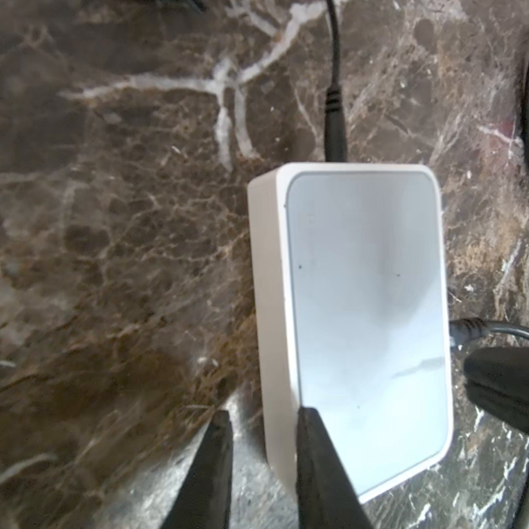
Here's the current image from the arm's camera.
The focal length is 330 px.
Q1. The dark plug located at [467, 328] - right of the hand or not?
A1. Yes.

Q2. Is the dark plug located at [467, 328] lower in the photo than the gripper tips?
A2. No.

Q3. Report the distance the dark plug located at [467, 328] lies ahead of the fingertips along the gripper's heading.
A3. Estimated 0.069 m.

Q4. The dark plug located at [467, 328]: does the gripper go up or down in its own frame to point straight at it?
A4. Shift down.

